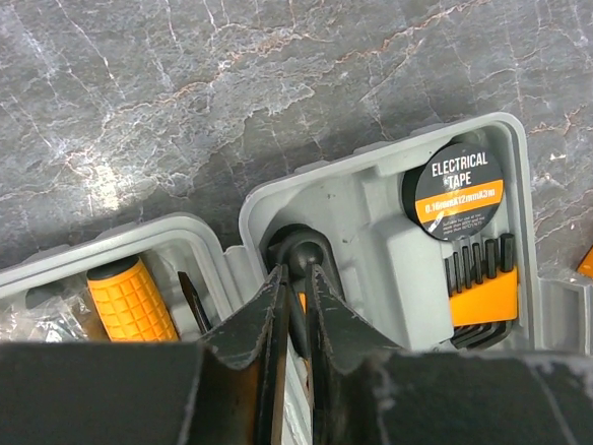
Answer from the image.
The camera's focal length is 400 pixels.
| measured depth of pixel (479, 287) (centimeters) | 18 |
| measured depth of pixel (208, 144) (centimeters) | 16 |
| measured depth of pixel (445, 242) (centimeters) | 17 |
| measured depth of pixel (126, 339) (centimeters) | 15 |
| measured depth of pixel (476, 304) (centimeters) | 19 |
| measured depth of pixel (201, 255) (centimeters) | 14 |
